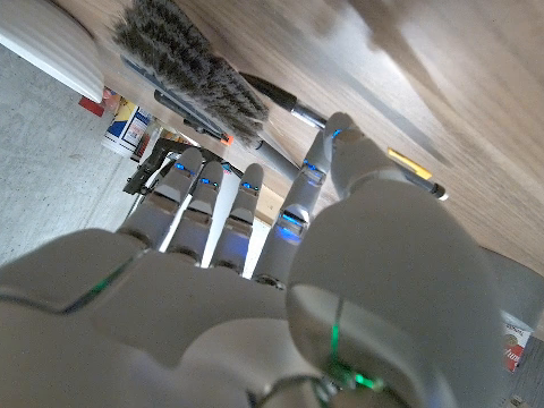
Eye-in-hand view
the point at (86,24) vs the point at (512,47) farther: the point at (86,24)
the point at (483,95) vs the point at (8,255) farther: the point at (8,255)
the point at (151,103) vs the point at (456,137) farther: the point at (151,103)
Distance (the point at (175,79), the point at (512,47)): 18.6 centimetres
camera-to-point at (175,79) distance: 18.6 centimetres
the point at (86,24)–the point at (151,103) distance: 24.1 centimetres
